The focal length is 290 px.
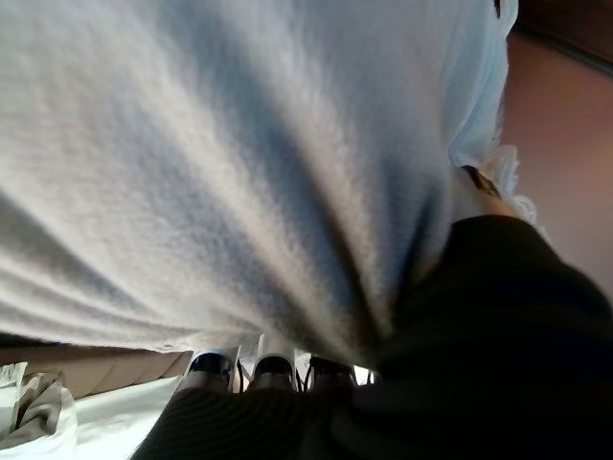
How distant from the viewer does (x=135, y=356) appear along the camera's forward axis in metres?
1.236

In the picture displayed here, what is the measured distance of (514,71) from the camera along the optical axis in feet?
2.938

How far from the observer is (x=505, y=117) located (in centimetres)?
88.1

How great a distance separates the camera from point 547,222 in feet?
2.550

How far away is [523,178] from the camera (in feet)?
2.710

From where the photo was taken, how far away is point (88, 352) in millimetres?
1059
